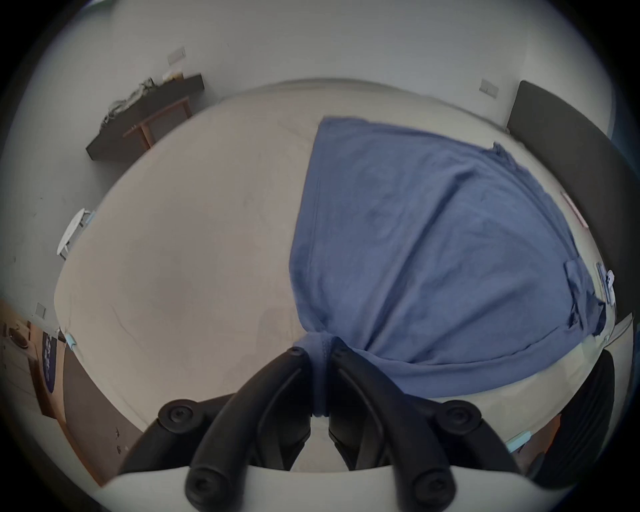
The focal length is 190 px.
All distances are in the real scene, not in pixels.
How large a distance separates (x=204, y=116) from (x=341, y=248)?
860 mm

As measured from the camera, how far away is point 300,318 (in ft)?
0.458

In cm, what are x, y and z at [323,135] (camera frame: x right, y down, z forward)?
(0.5, -22.7, 31.0)

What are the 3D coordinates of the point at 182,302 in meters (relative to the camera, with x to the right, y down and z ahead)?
(-0.129, 0.043, 0.145)

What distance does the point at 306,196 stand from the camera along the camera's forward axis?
0.698ft

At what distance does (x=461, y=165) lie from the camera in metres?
0.272

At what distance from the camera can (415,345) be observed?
4.88 inches

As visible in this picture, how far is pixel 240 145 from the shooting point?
0.308m

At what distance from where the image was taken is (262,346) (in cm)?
12.8

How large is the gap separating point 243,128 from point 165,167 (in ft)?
0.681

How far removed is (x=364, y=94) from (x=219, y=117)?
585mm

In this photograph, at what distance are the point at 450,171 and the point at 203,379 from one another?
42.5cm

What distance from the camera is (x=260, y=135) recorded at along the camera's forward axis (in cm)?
32.8

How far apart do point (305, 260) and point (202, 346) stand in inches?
4.59

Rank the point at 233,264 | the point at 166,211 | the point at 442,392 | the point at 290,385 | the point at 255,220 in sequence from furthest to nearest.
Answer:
the point at 166,211, the point at 255,220, the point at 233,264, the point at 442,392, the point at 290,385

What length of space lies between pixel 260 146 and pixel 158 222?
216 millimetres

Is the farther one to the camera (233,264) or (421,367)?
(233,264)

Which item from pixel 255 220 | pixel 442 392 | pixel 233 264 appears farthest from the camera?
pixel 255 220

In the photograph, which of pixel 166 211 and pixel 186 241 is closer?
pixel 186 241

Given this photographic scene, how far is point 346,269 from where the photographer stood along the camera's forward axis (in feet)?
0.528

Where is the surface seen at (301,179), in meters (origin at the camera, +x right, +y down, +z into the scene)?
(-0.025, -0.099, 0.231)

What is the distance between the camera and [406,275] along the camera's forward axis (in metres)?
0.155

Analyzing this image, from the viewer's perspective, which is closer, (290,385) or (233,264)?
(290,385)
